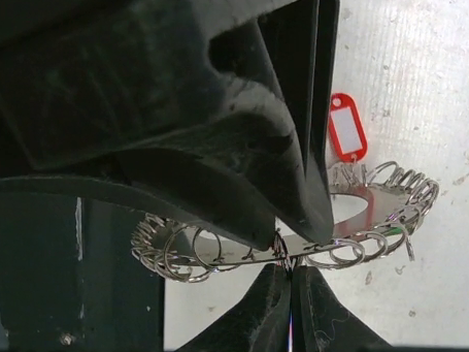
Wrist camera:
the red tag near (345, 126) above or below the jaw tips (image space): above
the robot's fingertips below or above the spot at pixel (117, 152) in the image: below
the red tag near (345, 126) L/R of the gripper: right
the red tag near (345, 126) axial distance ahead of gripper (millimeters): 166
